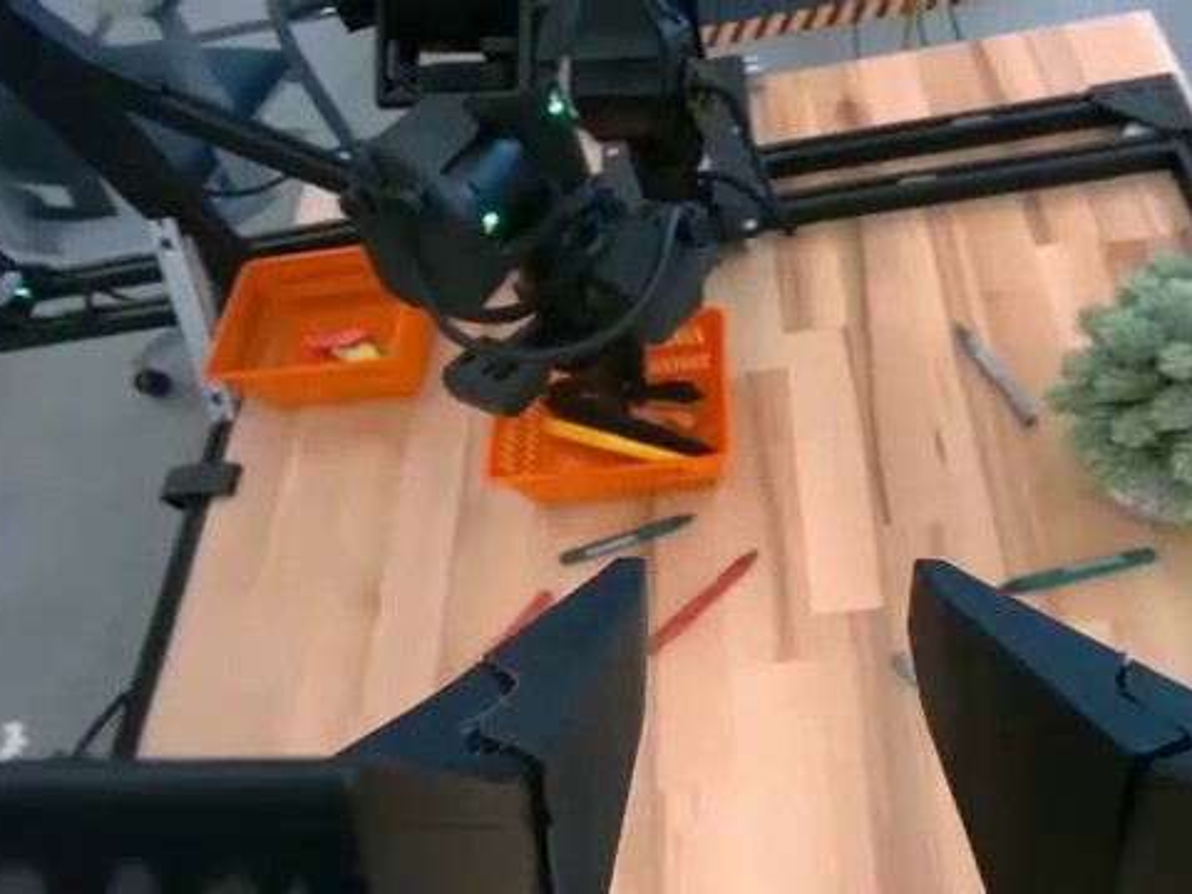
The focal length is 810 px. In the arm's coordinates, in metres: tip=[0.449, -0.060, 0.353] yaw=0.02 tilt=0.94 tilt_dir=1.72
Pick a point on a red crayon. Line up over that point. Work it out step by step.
Red crayon: at (676, 624)
Spot straight below the gripper: (857, 867)
Gap right in the picture ≈ -0.094 m
Gap up in the picture ≈ 0.131 m
Picture right, in the arm's axes = (cos(yaw), sin(yaw)) = (cos(0.02), sin(0.02)) = (1.000, 0.020)
Picture up, in the arm's axes = (-sin(yaw), cos(yaw)) = (-0.020, 1.000)
Move = gap right * picture right + gap up * picture up = -0.094 * (1.000, 0.020) + 0.131 * (-0.020, 1.000) = (-0.097, 0.129) m
New position = tip + move = (0.449, -0.060) + (-0.097, 0.129) = (0.352, 0.069) m
Distance to move = sqrt((-0.097)^2 + 0.129^2) = 0.161 m
Lined up before moving (within 0.02 m)? 0.161 >= 0.02, so no
